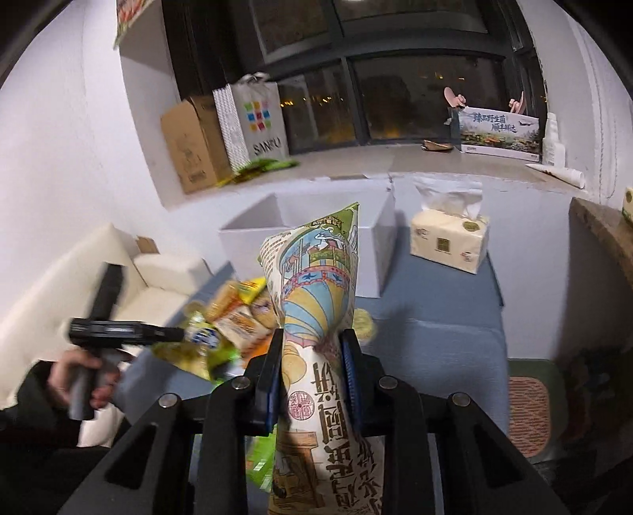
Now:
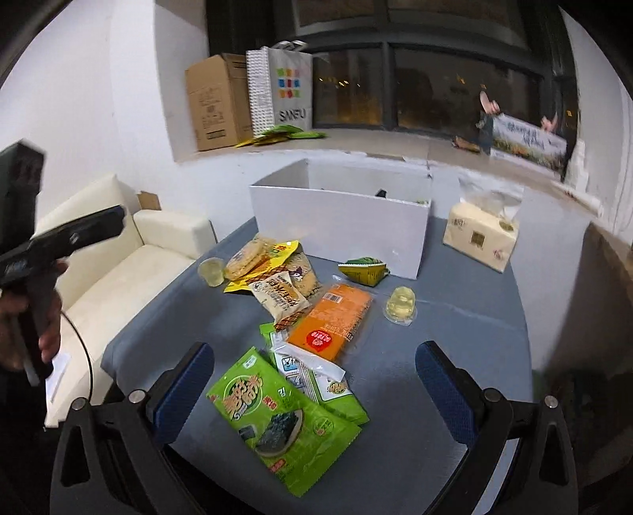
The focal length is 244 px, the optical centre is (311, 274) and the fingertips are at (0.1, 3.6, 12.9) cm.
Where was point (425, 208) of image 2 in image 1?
[371, 228]
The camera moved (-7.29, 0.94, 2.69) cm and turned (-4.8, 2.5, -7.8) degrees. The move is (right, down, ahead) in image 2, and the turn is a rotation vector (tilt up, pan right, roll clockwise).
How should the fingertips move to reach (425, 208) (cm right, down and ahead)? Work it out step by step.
In image 1: (371, 228)
Lens distortion: too large to triangulate
Depth: about 27.0 cm
Right of the camera: about 14.1 cm
Down from the camera: about -8.1 cm
From the fingertips = (right, down, depth) - fingertips = (14.1, -8.1, 27.0) - (0.1, 3.6, 12.9) = (14.0, -11.7, 14.1) cm
Would the fingertips close on that exact spot? no
